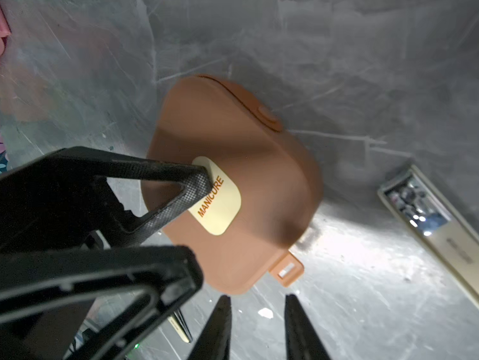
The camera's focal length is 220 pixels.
To get to the bright glare, must the brown case near [244, 156] move right or left in the picture?
Answer:
Right
From the bright glare, which vertical direction in the image leads to the brown case near [244, 156]? Say up or down.
Answer:
Up
Does forward motion of 0.88 inches put the gripper's fingertips on the near side of the point level with the brown case near [244, 156]?
Answer:
Yep
